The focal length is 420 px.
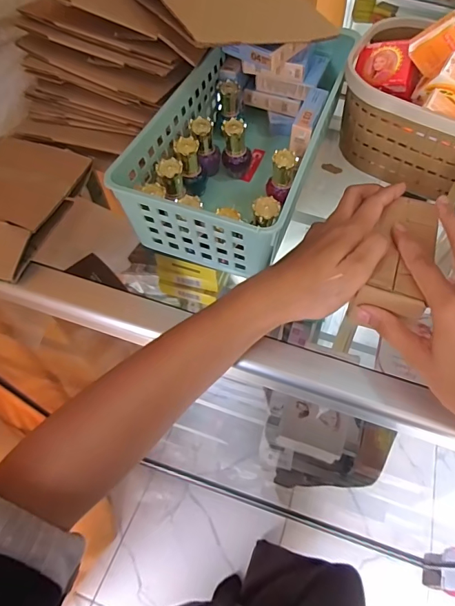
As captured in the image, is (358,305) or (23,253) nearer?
(358,305)

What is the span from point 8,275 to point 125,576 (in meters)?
1.083

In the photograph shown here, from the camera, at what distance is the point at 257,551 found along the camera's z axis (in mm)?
1145

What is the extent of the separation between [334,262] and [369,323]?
58 millimetres

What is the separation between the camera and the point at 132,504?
4.187ft

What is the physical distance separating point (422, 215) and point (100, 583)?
4.109ft

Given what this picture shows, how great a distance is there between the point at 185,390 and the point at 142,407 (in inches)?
1.16

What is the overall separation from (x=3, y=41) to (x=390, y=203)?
424 mm

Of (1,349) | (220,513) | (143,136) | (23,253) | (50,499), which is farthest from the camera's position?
(220,513)

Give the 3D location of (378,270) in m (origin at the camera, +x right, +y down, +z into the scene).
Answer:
(0.113, -0.025, 0.298)

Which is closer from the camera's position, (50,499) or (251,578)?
(50,499)

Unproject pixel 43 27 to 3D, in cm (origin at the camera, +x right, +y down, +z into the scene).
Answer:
(-16.9, -25.8, 38.0)

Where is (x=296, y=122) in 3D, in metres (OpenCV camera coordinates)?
(0.065, -0.168, 0.362)

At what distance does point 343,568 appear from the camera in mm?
789

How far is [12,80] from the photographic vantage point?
1.384ft

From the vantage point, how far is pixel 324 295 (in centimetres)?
28.1

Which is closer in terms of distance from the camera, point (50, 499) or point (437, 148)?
point (50, 499)

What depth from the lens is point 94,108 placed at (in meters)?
0.411

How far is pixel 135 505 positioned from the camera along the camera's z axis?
4.196 feet

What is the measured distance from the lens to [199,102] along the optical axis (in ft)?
1.292

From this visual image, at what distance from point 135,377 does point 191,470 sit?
1.093 meters

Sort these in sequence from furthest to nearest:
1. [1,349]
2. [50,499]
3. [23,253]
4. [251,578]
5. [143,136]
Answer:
[251,578]
[1,349]
[23,253]
[143,136]
[50,499]

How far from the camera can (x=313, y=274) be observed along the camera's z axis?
0.281 meters
